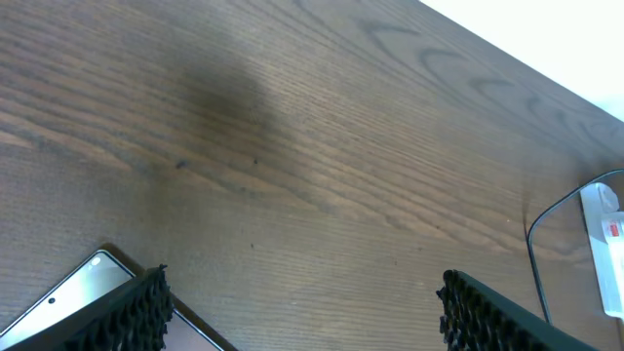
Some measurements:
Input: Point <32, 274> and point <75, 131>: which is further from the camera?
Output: Point <75, 131>.
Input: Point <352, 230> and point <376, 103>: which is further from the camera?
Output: Point <376, 103>.
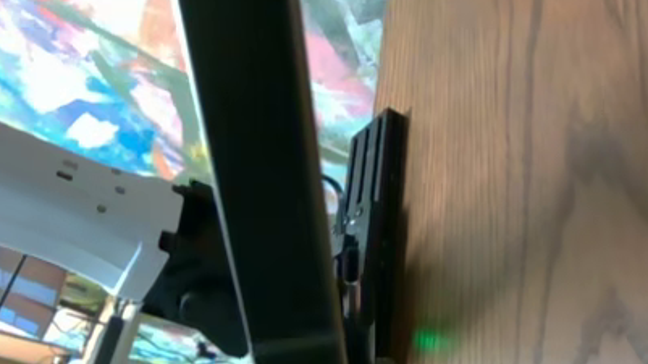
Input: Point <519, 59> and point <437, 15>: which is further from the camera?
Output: Point <437, 15>.
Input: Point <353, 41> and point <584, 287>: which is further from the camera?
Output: Point <353, 41>.
